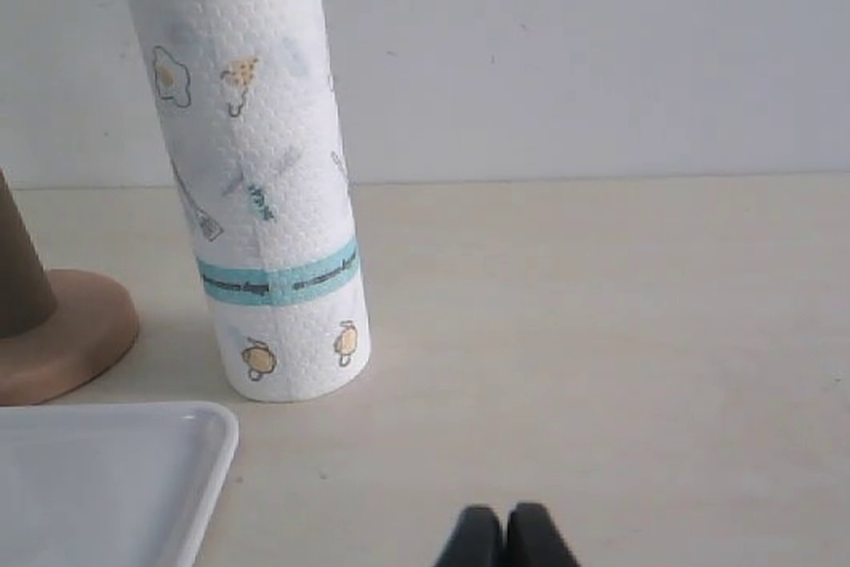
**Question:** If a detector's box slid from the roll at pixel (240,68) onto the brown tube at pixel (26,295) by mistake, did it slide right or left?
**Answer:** left

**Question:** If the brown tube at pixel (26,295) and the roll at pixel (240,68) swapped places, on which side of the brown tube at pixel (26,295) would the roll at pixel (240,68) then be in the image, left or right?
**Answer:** left

